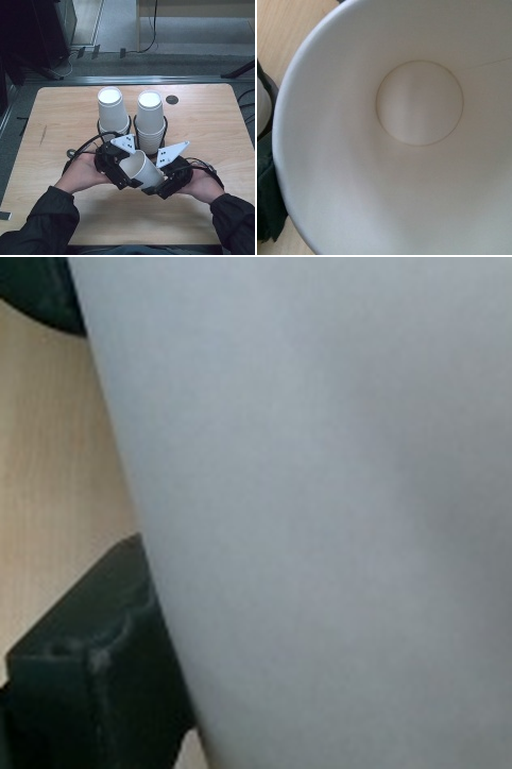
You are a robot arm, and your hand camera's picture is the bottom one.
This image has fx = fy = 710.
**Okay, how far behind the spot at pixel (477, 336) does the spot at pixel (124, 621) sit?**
About 4 centimetres

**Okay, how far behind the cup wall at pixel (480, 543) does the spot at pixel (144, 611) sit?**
About 3 centimetres

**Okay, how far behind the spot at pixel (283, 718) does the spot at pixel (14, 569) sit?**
About 17 centimetres

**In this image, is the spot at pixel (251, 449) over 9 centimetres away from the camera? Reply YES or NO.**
NO

